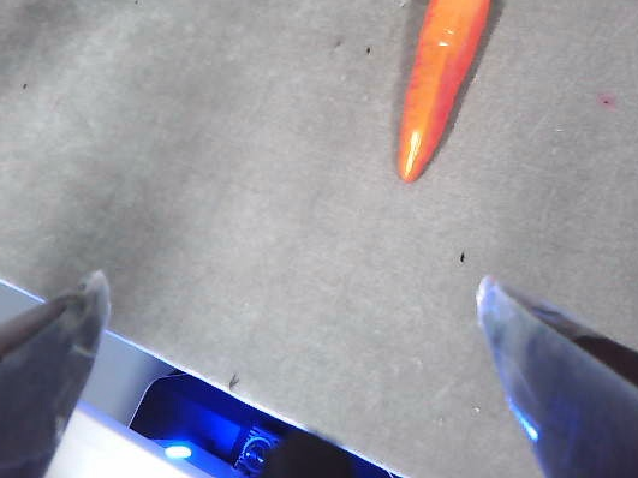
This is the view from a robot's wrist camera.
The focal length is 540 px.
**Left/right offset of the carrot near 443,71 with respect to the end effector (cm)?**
9.4 cm to the right

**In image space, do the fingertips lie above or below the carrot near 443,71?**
below

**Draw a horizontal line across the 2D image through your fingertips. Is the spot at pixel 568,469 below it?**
yes

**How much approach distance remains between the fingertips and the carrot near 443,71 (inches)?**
9.2 in

